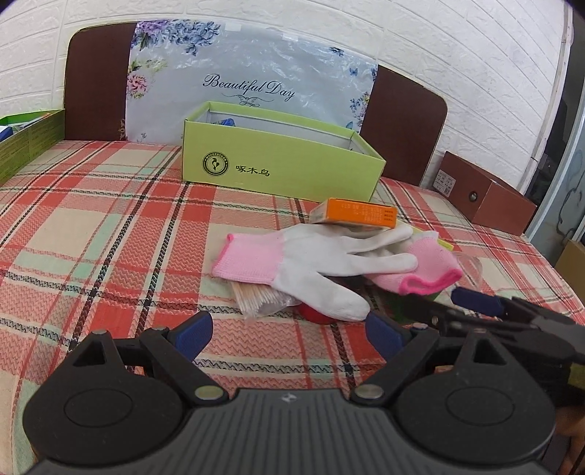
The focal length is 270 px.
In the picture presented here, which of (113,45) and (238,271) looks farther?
(113,45)

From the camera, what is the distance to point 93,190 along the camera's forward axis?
0.29 m

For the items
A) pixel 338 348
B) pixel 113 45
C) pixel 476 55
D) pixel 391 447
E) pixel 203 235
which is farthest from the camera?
pixel 476 55

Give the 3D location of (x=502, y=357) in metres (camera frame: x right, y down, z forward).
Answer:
(0.072, 0.037, 0.065)

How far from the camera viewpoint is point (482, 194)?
48.0 centimetres

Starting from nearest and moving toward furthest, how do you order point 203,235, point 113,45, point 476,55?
point 203,235, point 113,45, point 476,55

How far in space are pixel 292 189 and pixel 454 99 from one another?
0.52 meters

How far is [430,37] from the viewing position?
16.23 inches

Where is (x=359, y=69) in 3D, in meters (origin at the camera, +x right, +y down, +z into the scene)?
(0.141, -0.354, 0.444)

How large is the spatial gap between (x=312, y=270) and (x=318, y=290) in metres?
0.02

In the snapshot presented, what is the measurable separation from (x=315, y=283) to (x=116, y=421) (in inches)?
6.95

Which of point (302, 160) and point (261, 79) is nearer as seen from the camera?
point (302, 160)

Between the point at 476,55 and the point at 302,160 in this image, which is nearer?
the point at 302,160

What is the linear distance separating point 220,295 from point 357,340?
12.1cm

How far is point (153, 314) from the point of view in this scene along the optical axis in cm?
18.5

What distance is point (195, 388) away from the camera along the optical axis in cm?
6.1

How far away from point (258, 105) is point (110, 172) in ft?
0.97

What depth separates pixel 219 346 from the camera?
0.592ft

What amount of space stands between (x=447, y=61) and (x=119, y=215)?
725 mm

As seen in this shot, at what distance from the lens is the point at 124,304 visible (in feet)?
0.60

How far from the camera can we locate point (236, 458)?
4.0cm

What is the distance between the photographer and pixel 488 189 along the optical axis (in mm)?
461

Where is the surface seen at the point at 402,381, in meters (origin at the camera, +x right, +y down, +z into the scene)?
(0.031, 0.037, 0.064)
